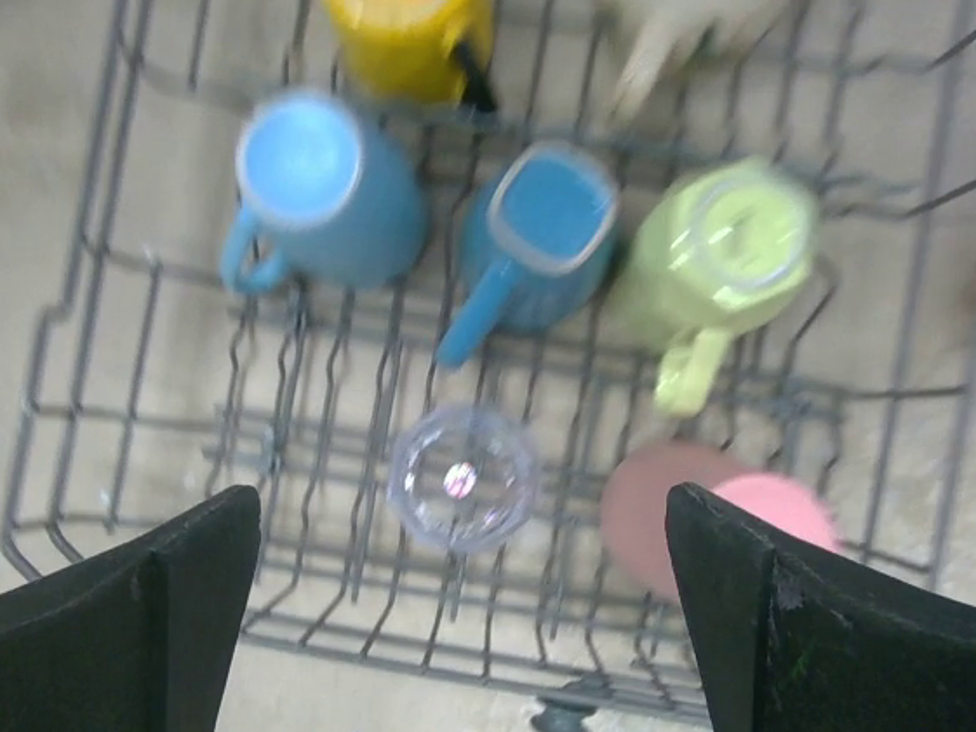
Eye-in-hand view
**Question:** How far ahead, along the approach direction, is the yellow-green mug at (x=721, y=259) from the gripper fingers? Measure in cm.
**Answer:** 15.0

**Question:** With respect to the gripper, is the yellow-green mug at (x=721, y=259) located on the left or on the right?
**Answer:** right

